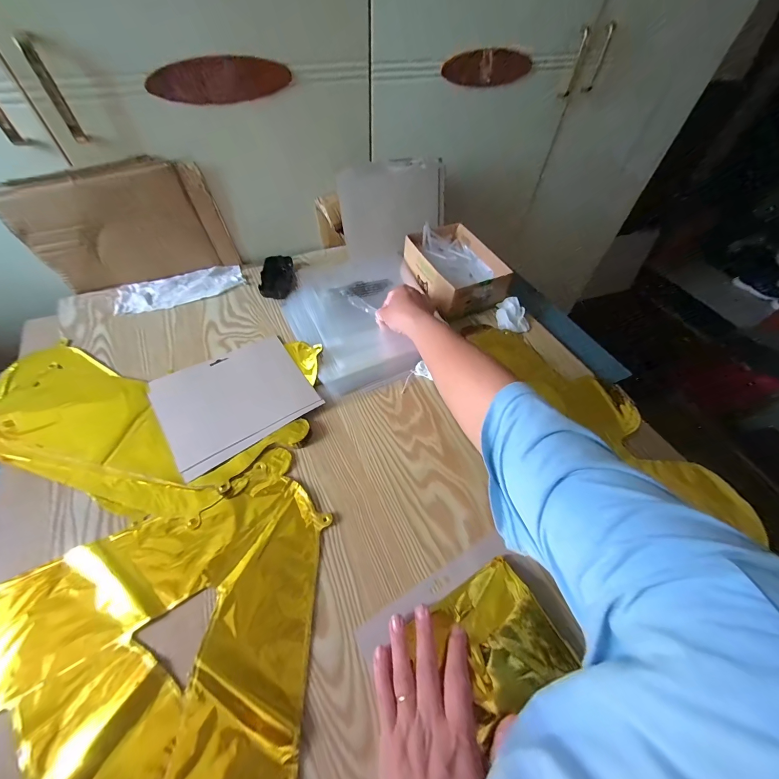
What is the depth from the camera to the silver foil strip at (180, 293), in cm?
60.2
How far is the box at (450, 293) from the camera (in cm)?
62.7
